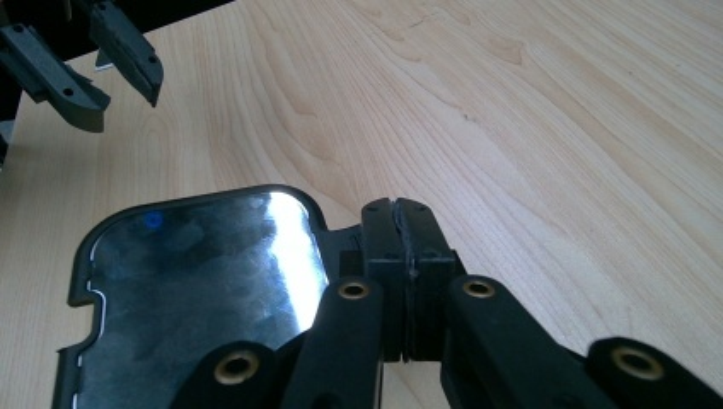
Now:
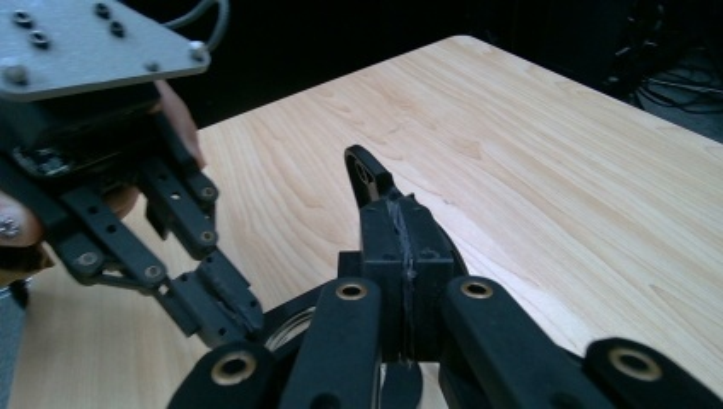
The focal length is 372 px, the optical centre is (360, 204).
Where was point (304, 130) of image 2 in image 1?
[308, 20]
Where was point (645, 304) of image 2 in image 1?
[713, 272]
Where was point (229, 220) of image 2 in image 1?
[207, 122]
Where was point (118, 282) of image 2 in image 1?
moved
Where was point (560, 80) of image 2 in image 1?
out of view
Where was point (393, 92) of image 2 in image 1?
out of view
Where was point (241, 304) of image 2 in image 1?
moved
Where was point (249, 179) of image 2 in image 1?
[237, 77]
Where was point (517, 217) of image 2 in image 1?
[555, 142]
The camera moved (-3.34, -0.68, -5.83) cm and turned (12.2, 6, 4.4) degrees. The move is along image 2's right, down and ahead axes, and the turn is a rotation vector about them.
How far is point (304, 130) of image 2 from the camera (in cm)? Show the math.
Match in image 1: (308, 20)
Lens distortion: small
Corrected for the turn = (308, 20) rotated by (-12.2, -6, -4.4) degrees = (263, 113)
Disparity in x = 263 - 304 = -41 px
Pixels from centre = 263 - 360 = -97 px
Depth = (focal length * move right - pixels from centre * move ahead) / disparity = (372 * (-3.34) - (-97) * (-5.83)) / (-41) = (-1242.48 - 565.51) / (-41) = -1807.99 / (-41) = 44.1 cm
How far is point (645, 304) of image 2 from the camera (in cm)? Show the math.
Match in image 1: (713, 272)
Lens distortion: small
Corrected for the turn = (713, 272) rotated by (-12.2, -6, -4.4) degrees = (668, 322)
Disparity in x = 668 - 645 = 23 px
Pixels from centre = 668 - 360 = 308 px
Depth = (focal length * move right - pixels from centre * move ahead) / disparity = (372 * (-3.34) - 308 * (-5.83)) / 23 = (-1242.48 - (-1795.64)) / 23 = 553.16 / 23 = 24.1 cm
